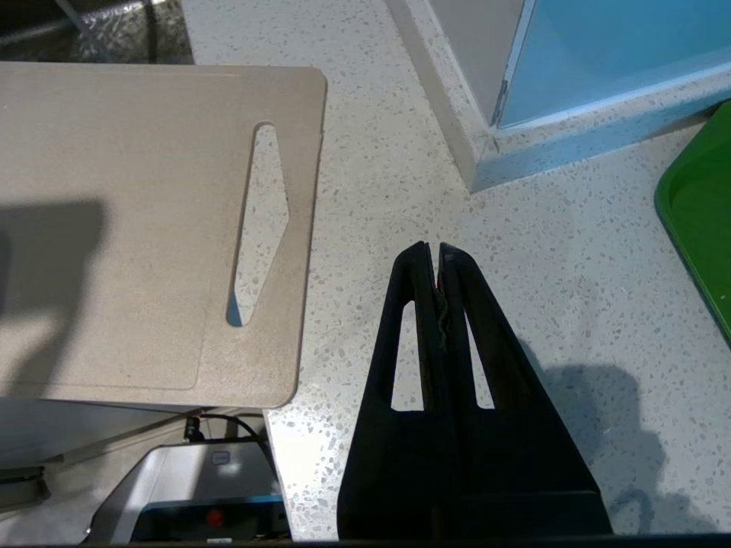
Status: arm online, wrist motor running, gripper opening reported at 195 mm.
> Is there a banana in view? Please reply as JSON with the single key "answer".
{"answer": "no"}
> distance from camera to the speckled countertop at (x=387, y=151)? Answer in a sentence.
The speckled countertop at (x=387, y=151) lies at roughly 36.3 cm from the camera.
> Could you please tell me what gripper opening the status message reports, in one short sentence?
The reported gripper opening is 195 mm.
> In this picture, how far from the camera is pixel (x=235, y=488)? Tell me briefly.
By my estimate, pixel (x=235, y=488) is 99.9 cm from the camera.
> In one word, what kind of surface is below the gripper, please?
Countertop
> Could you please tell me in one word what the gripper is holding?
Nothing
